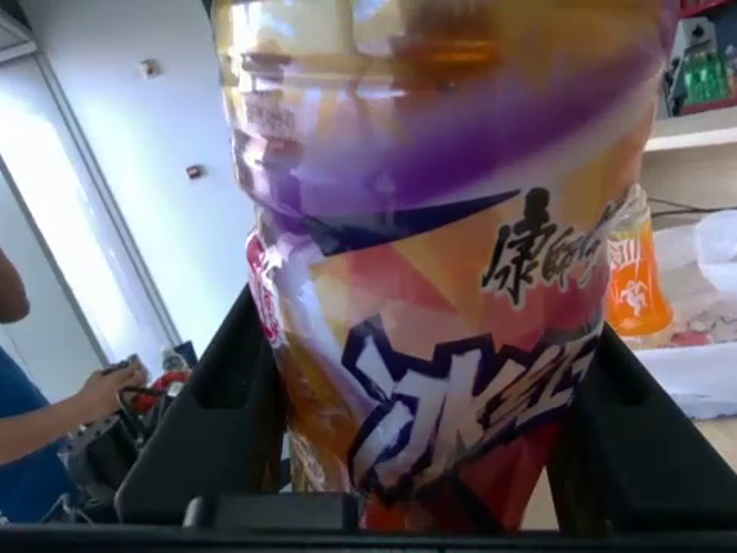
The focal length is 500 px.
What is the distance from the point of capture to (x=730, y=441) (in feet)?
1.277

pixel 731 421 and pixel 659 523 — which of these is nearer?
pixel 659 523

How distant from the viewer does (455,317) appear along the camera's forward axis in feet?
0.218

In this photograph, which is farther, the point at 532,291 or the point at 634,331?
the point at 634,331

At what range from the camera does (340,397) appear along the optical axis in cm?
7.6

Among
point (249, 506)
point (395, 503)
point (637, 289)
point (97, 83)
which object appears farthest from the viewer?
point (97, 83)

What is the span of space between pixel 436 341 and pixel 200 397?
0.134 feet

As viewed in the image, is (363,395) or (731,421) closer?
(363,395)

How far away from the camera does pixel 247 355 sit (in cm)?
9.2

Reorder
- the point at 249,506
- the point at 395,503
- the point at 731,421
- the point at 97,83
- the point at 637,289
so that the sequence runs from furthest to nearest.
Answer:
the point at 97,83
the point at 637,289
the point at 731,421
the point at 395,503
the point at 249,506

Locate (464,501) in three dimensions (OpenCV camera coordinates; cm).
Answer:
(1.6, 3.8, 8.4)

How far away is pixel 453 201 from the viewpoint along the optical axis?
0.061 metres

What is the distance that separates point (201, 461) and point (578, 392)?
6.0cm

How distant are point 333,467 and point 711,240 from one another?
53.2cm

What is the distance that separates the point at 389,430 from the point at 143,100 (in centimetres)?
337.2

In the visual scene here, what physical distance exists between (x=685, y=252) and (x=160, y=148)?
120.37 inches

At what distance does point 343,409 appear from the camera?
77 mm

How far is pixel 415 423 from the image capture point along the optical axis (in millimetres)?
74

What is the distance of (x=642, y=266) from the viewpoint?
0.529 meters

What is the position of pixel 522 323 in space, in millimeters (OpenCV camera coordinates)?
(21, 7, 70)

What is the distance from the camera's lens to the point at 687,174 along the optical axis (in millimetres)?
833

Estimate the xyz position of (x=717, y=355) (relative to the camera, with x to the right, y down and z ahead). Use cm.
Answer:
(28.9, 6.6, 41.1)

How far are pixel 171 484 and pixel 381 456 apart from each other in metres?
0.031
